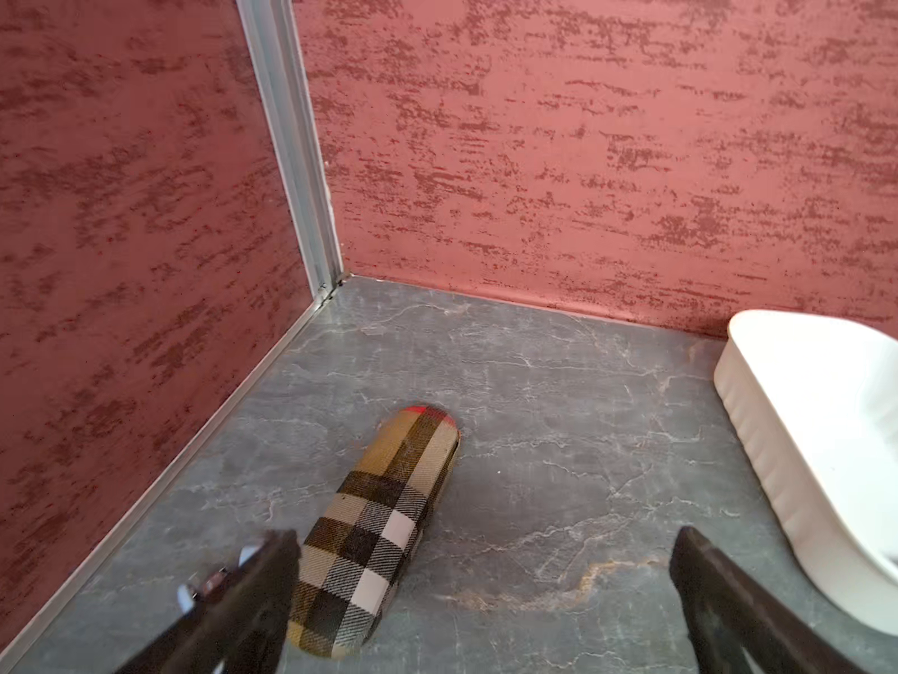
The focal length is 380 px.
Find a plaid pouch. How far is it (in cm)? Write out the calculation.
Location: (360, 543)
Edges: (327, 508), (414, 549)
Span in pixels = sqrt((414 - 327)^2 + (549 - 508)^2) = 96 px
Real span: about 6.0 cm
Distance from the camera = focal length * real span / span in pixels = 380 * 6.0 / 96 = 23.8 cm
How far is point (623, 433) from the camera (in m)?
0.34
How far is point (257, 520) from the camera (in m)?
0.27
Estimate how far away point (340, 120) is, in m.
0.41
